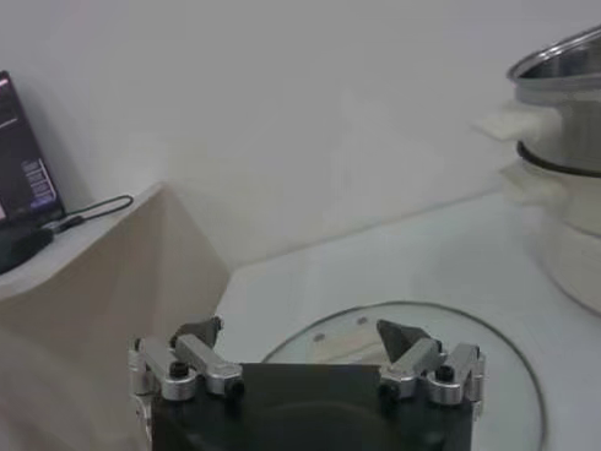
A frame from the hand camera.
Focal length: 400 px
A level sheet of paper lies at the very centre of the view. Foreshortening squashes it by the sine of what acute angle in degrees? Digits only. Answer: 21
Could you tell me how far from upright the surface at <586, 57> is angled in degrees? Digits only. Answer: 8
